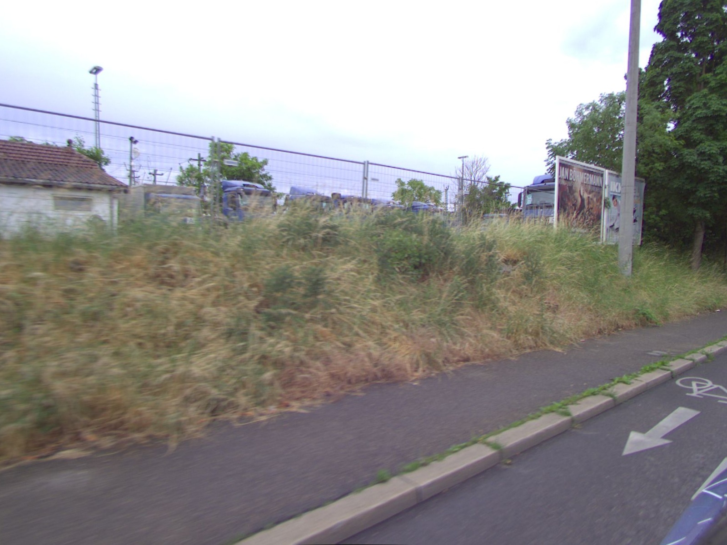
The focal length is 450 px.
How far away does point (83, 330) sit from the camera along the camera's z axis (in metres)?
4.28

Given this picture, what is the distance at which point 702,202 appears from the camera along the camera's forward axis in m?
19.6

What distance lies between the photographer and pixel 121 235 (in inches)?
220

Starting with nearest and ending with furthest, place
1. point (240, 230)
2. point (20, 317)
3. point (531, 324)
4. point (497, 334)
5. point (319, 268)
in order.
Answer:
1. point (20, 317)
2. point (319, 268)
3. point (240, 230)
4. point (497, 334)
5. point (531, 324)

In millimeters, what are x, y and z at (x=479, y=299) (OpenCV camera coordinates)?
(1946, 436, 7636)

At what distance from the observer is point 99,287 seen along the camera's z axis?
15.9 ft

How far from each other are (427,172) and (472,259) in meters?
3.80

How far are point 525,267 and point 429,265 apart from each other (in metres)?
2.23

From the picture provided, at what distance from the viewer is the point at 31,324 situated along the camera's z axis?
426 centimetres

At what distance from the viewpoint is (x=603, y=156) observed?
1797 centimetres

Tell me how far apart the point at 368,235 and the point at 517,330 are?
334 centimetres

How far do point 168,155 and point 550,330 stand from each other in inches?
280

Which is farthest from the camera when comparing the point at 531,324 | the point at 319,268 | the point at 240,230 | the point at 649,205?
the point at 649,205

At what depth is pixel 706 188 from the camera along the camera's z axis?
1741 centimetres

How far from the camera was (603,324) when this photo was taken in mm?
9549

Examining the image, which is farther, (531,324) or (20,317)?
(531,324)

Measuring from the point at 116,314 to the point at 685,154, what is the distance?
20519mm

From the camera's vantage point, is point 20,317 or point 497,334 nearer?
point 20,317

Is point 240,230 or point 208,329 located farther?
point 240,230

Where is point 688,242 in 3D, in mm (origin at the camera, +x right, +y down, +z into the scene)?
(17529, -1575, 24681)

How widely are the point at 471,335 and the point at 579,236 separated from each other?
8908 mm

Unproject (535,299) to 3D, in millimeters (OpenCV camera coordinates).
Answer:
(3442, 525, 9124)

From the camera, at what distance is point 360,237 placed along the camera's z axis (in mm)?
9203
